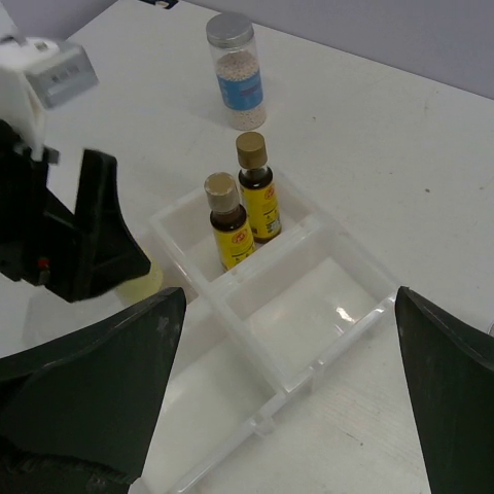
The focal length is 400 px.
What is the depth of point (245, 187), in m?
0.424
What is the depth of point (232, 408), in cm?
41.2
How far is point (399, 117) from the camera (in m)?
0.614
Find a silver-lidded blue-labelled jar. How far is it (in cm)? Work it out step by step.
Position in the image: (231, 35)
Opposite edges: (217, 75), (259, 67)
Size in the image = sqrt((259 - 217)**2 + (75 - 67)**2) = 43 px
Real size ~ 5.7 cm
Distance = focal length * real size / size in the image = 400 * 5.7 / 43 = 53.0 cm
